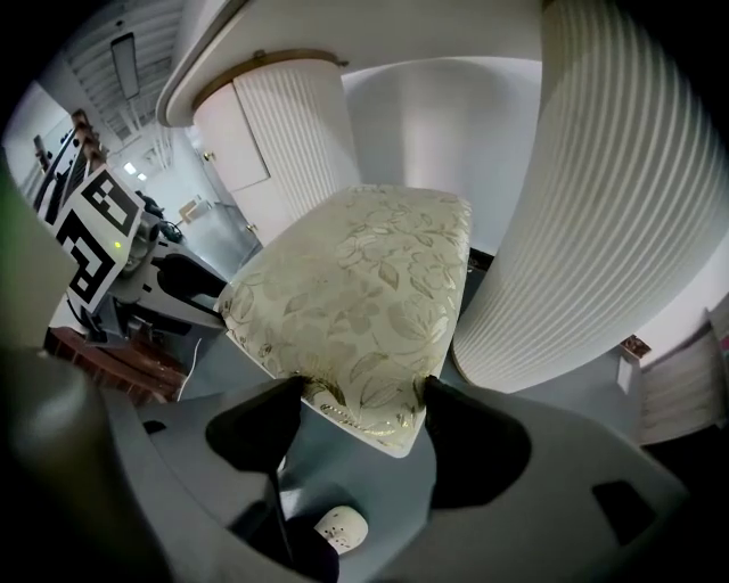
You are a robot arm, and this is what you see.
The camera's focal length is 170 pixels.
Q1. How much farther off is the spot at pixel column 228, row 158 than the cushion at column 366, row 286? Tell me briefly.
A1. 0.141 m behind.

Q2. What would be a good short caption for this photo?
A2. Gripper at a floral padded seat

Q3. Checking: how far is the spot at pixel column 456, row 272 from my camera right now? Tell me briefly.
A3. Its depth is about 0.116 m.

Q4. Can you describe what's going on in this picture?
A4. A wide-angle view looks past two dark gripper fingers at a pale, floral-patterned padded piece in front of white fluted furniture. A black-and-white marker and another gripper-like device are on the left, and a light-coloured clog is visible on the grey floor below. The room stretches back under a ceiling with lights.

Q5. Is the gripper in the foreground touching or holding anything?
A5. It appears to be gripping the near end of a pale padded piece with a floral pattern.

